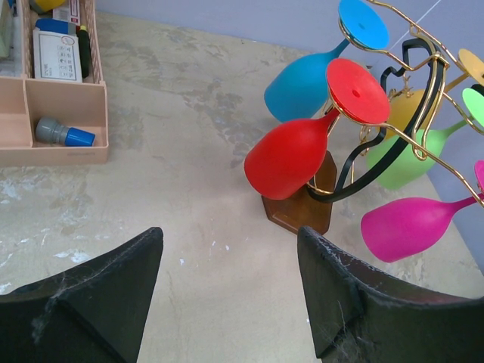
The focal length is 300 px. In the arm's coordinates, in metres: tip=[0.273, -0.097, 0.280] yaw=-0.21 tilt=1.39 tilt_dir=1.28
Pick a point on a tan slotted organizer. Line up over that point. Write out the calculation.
Tan slotted organizer: at (29, 98)
Where the gripper would land: (146, 307)
Gap right in the picture: about -0.177 m
Gap up in the picture: about 0.199 m
Picture right, in the arm's axes = (cos(yaw), sin(yaw)) = (cos(-0.21), sin(-0.21)) = (0.978, -0.208)
Picture up, in the arm's axes = (-sin(yaw), cos(yaw)) = (0.208, 0.978)
Move = gap right * picture right + gap up * picture up = -0.177 * (0.978, -0.208) + 0.199 * (0.208, 0.978) = (-0.132, 0.231) m
Target = tip + move = (0.273, -0.097) + (-0.132, 0.231) = (0.141, 0.134) m
Length of the move = sqrt((-0.132)^2 + 0.231^2) = 0.266 m
Lined up to begin with (within 0.02 m)? 0.266 >= 0.02, so no
